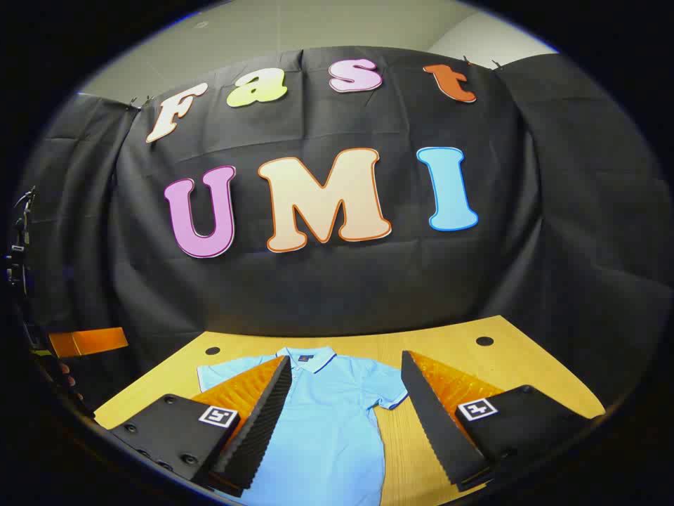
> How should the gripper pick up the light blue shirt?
Pinch it gently by an edge, such as a sleeve, and lift slowly so it doesn't bunch up.
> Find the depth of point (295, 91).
The distance between the camera and point (295, 91) comes out to 56.4cm.
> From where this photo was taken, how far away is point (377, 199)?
From where the picture was taken, point (377, 199) is about 60.8cm away.
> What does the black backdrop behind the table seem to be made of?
Dark fabric
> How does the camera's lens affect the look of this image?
It gives a wide fisheye view, with curved lines and dark, rounded corners.
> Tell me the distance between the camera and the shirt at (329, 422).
The scene depth at the shirt at (329, 422) is 30.5cm.
